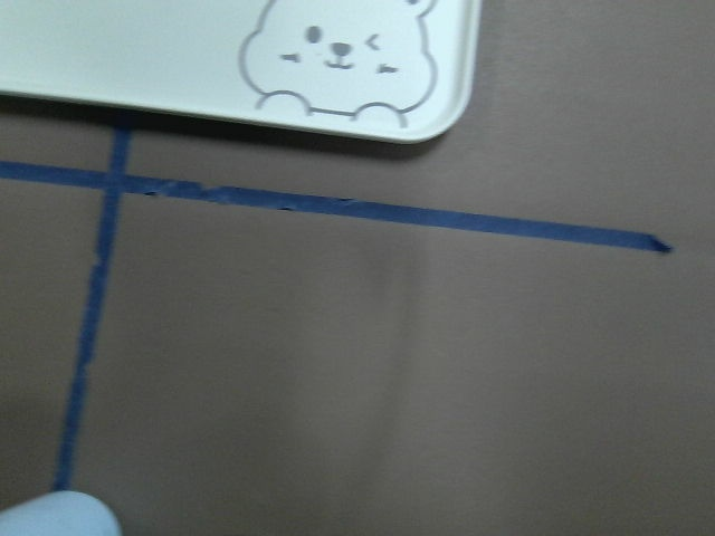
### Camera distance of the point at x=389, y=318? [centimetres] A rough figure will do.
29

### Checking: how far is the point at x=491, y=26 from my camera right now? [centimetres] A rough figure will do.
31

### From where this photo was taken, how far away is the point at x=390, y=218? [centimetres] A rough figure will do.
30

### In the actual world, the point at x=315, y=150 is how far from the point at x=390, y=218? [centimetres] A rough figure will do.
6

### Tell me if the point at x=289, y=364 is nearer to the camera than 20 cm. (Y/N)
N.

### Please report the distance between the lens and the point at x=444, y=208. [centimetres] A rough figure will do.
30

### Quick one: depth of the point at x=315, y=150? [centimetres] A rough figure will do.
30

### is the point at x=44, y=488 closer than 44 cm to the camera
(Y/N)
Y.

